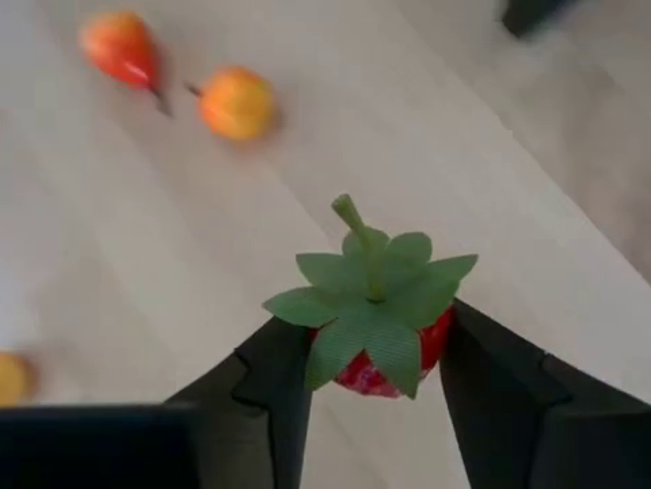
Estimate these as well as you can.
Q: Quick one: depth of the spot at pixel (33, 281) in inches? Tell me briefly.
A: The spot at pixel (33, 281) sits 9 inches from the camera.
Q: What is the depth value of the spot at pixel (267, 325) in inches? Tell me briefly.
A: The camera is separated from the spot at pixel (267, 325) by 3 inches.
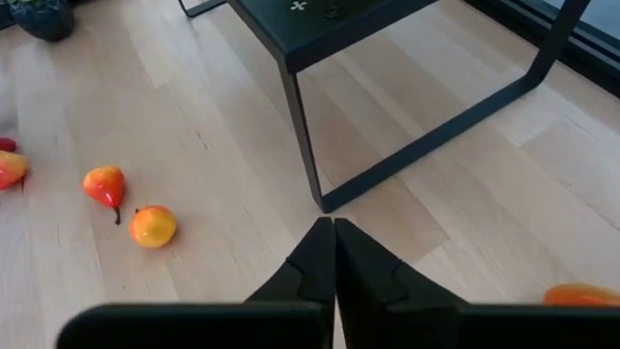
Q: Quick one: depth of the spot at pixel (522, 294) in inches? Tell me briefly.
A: The spot at pixel (522, 294) sits 9 inches from the camera.
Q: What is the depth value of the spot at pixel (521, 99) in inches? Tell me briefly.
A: The camera is separated from the spot at pixel (521, 99) by 12 inches.
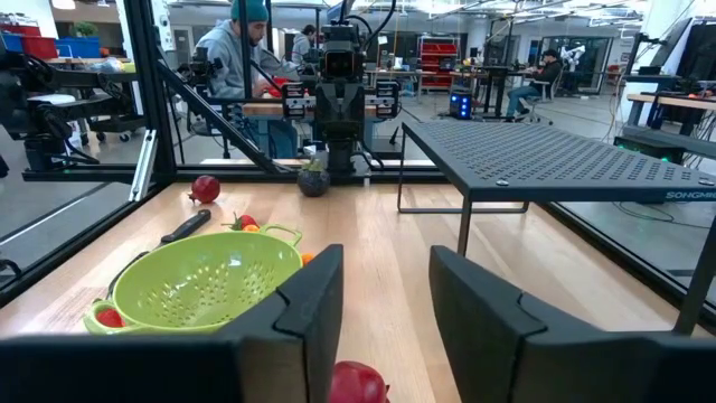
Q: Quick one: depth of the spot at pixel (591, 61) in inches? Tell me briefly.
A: The spot at pixel (591, 61) sits 175 inches from the camera.
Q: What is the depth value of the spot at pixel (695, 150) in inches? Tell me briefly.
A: The camera is separated from the spot at pixel (695, 150) by 109 inches.
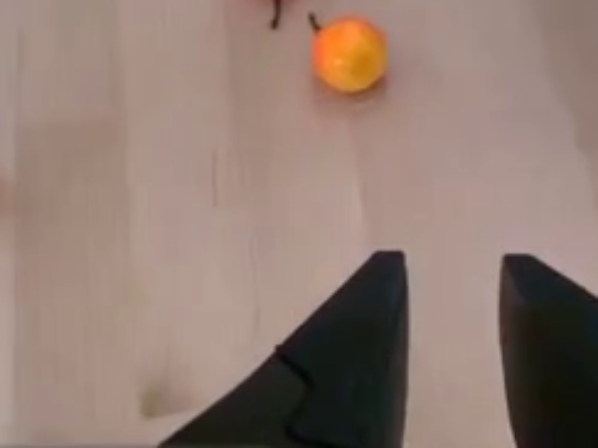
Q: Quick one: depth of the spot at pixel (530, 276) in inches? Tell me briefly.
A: The spot at pixel (530, 276) sits 4 inches from the camera.
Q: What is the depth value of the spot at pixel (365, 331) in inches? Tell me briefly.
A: The camera is separated from the spot at pixel (365, 331) by 3 inches.
